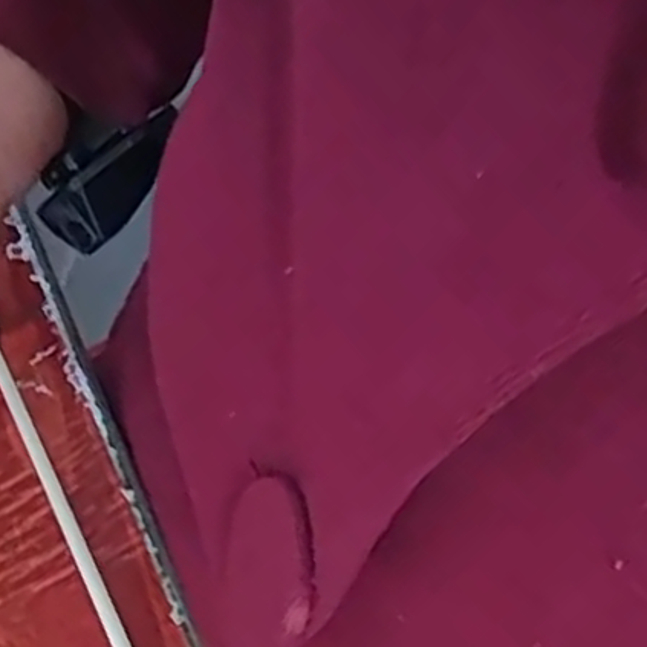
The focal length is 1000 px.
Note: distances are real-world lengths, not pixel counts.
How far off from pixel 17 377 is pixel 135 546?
3.36 inches

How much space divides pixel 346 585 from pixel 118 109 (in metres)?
0.263

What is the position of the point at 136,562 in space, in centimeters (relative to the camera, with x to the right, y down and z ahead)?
(-6.5, 8.4, 34.0)

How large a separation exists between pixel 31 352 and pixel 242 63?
0.188 m

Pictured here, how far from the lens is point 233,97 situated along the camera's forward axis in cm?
23.9

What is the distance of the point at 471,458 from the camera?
0.528ft

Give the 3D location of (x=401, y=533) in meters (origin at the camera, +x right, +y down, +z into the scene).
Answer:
(0.013, 0.036, 0.173)

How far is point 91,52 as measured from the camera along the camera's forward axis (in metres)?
0.380

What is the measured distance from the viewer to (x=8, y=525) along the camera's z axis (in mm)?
338

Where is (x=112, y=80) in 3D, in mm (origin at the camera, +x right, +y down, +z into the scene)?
(-83, -95, 389)

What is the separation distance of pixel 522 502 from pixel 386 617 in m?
0.041

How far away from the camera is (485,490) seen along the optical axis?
161 millimetres

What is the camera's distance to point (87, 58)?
0.379 meters

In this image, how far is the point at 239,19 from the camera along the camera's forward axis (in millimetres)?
237

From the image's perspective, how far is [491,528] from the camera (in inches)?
6.36

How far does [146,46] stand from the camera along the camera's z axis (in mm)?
394

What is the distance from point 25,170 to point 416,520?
23.8 centimetres
